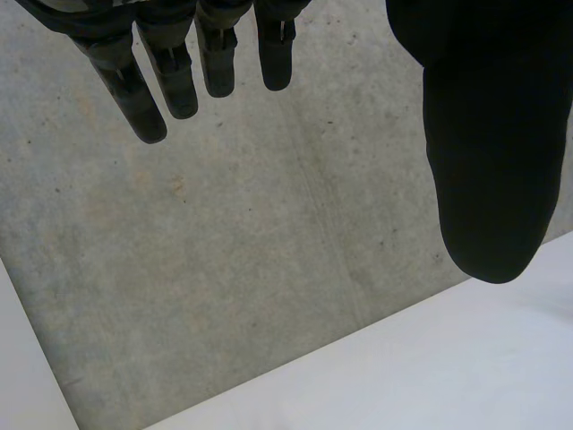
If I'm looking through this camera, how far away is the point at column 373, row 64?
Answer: The picture puts the point at column 373, row 64 at a depth of 721 mm.
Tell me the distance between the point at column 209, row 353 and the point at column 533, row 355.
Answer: From the point at column 209, row 353 to the point at column 533, row 355 it is 536 mm.
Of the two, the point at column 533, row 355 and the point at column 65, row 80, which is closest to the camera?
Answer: Of the point at column 533, row 355 and the point at column 65, row 80, the lower depth value goes to the point at column 533, row 355.
